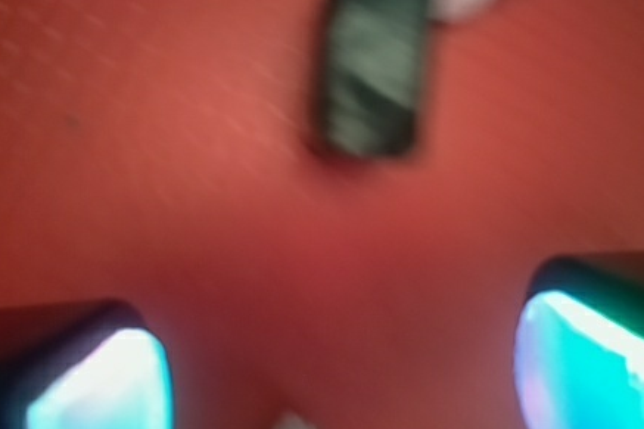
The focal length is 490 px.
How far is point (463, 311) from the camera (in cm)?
13.2
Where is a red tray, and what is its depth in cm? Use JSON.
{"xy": [123, 93], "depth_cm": 12.1}
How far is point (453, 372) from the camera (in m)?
0.13
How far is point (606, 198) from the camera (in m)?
0.14
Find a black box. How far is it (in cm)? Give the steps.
Pixel: (373, 39)
Edges: (321, 30), (427, 49)
Size in pixels = sqrt((427 - 321)^2 + (49 - 30)^2) = 108 px
Physical size ≈ 2.0 cm
Depth = focal length * physical size / size in pixels = 490 * 2.0 / 108 = 9.1 cm
